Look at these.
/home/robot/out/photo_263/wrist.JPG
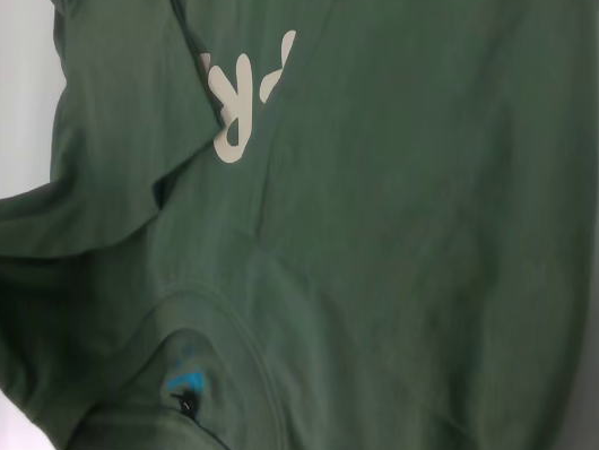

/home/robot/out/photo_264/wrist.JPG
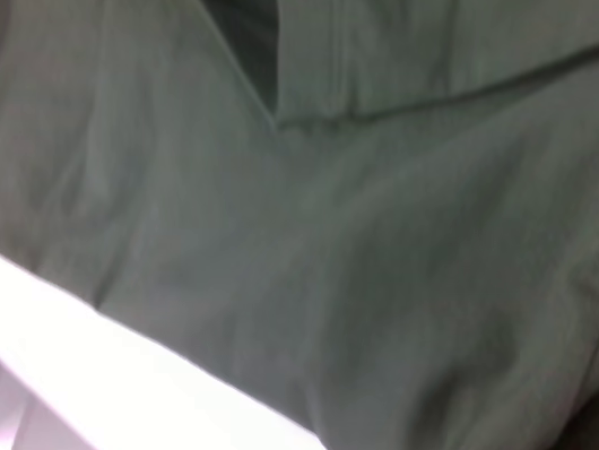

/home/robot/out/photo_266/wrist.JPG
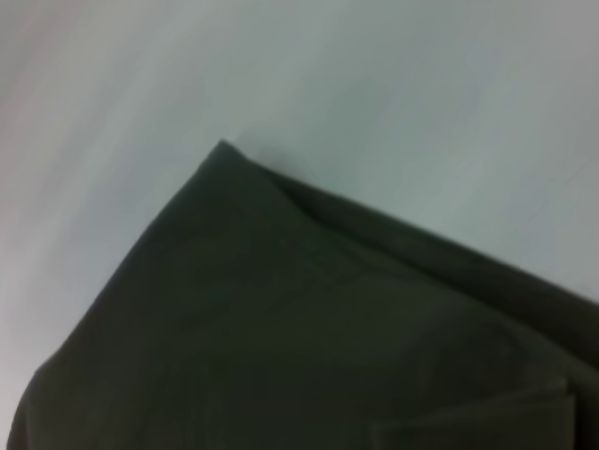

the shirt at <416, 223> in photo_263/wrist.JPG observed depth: 24 centimetres.
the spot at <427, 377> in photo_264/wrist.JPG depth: 22 centimetres.
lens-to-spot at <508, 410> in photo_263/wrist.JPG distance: 21 centimetres.
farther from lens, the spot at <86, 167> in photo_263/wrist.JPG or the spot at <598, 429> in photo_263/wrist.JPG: The spot at <86, 167> in photo_263/wrist.JPG.
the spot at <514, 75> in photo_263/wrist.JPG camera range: 20 centimetres.
